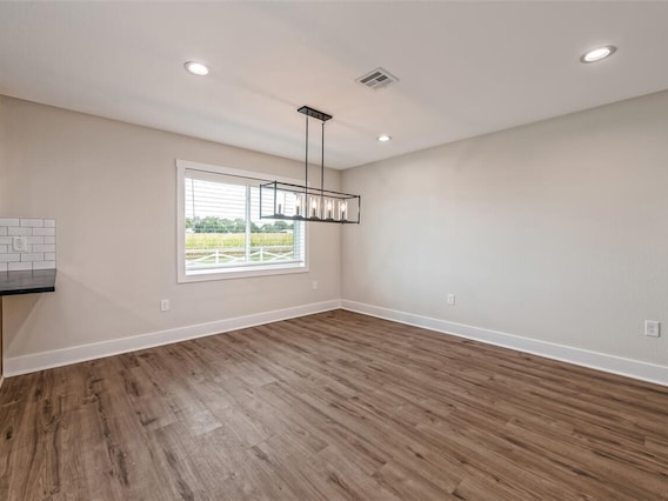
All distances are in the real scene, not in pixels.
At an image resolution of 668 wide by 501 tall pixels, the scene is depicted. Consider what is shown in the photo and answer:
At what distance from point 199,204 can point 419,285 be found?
3251 millimetres

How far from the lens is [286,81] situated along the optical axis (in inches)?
98.7

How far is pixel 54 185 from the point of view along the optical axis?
299 cm

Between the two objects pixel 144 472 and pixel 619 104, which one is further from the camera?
pixel 619 104

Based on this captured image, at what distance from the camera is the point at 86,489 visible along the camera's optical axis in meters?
1.53

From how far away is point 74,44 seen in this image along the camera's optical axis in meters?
2.04

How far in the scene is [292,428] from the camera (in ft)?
6.66

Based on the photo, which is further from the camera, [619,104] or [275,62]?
[619,104]

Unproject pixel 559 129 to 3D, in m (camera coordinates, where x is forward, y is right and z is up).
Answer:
(3.18, 2.38, 1.27)

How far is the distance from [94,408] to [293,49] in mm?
2964

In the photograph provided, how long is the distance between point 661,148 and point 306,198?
3218 millimetres

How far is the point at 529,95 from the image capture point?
272cm

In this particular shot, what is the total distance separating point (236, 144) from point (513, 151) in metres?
3.47

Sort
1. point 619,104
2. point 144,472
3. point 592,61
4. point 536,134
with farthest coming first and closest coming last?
1. point 536,134
2. point 619,104
3. point 592,61
4. point 144,472

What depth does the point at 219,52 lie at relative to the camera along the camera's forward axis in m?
2.13

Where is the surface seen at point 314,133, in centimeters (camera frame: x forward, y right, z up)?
(371, -24, 143)

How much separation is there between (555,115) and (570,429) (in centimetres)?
296

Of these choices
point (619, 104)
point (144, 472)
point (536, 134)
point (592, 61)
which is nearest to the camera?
point (144, 472)

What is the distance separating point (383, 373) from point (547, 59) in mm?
2846

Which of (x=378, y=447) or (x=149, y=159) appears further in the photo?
(x=149, y=159)

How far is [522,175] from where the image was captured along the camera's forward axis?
3454 millimetres

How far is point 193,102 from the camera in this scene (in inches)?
114

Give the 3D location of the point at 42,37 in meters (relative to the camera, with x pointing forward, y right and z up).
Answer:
(1.97, -1.88, 1.38)
